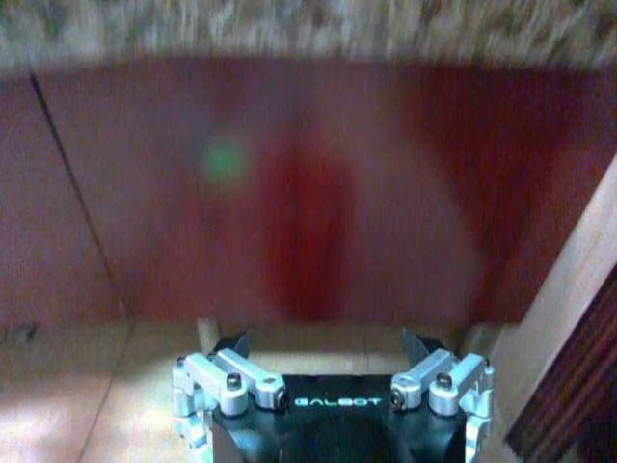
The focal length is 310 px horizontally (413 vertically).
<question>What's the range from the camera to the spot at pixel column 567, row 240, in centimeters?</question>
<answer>52.5 cm</answer>
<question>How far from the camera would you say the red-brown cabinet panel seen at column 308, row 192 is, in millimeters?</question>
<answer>464 mm</answer>
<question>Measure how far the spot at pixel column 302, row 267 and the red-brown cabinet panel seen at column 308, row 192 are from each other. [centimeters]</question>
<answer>11.4 cm</answer>
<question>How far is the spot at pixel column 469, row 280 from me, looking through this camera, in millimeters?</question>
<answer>560 mm</answer>
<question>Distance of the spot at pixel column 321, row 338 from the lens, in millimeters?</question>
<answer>810 mm</answer>
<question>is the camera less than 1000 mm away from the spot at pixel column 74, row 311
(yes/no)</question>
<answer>Yes</answer>
